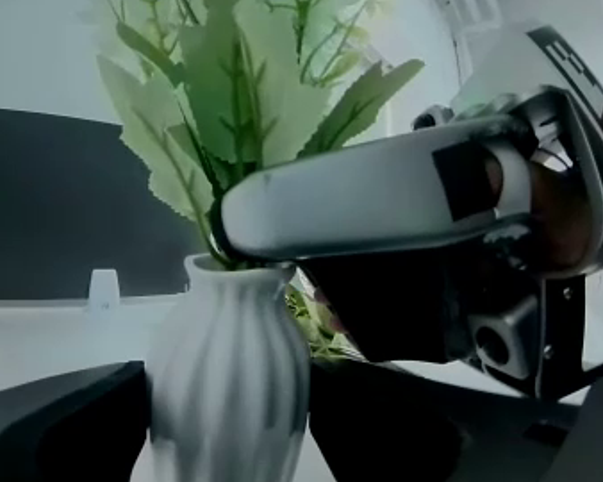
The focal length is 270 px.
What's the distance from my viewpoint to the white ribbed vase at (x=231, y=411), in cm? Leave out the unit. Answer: 6.4
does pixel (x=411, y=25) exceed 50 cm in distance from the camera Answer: yep
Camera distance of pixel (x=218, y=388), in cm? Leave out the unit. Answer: 6.4
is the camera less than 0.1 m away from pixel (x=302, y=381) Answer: yep
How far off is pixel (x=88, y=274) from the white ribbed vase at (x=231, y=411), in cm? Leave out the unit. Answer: 32.1
